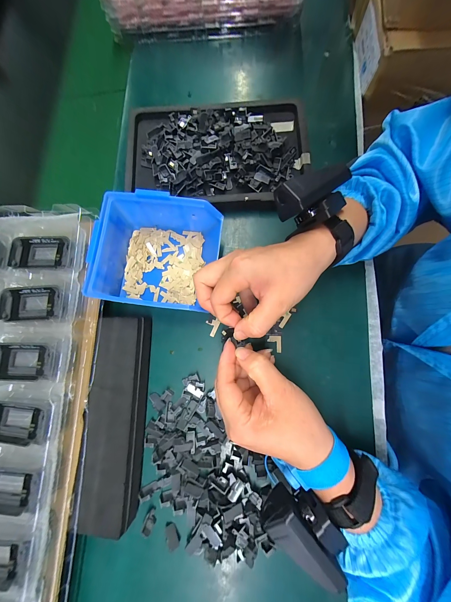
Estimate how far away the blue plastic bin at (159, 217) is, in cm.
26.5
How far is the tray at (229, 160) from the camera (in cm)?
30.8
